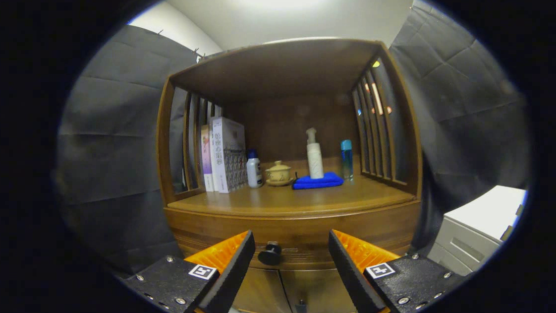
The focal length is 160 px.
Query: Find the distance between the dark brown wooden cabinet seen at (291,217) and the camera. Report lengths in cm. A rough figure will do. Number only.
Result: 25
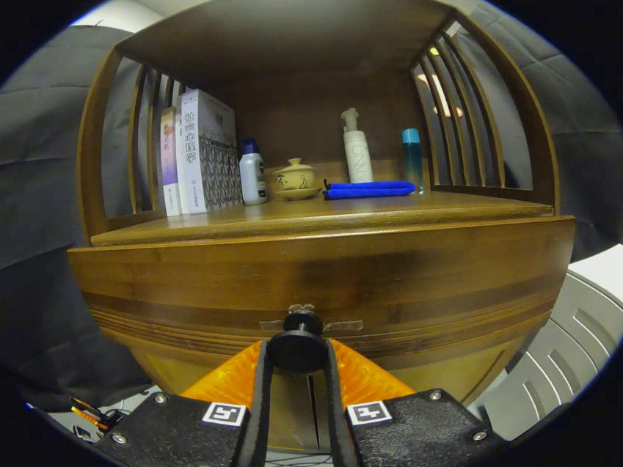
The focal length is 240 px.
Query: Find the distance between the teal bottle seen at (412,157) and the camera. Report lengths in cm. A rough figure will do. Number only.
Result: 40
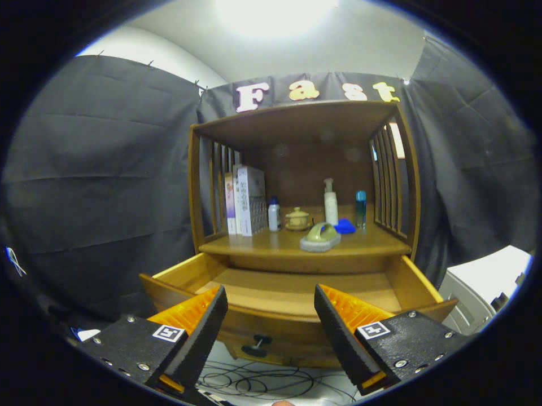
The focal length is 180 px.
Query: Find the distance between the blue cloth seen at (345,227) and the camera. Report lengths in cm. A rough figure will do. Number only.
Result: 53
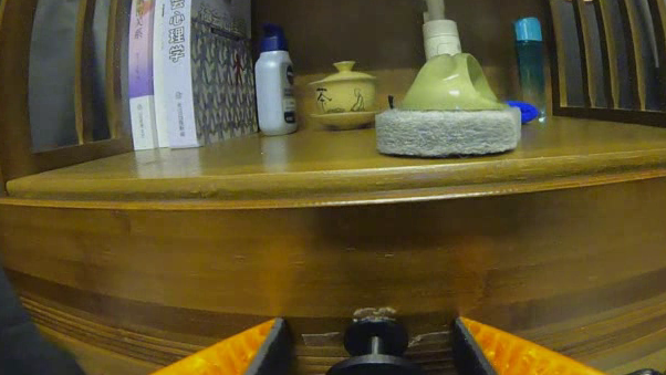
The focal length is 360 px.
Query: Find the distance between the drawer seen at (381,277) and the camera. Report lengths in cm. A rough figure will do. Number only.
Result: 15
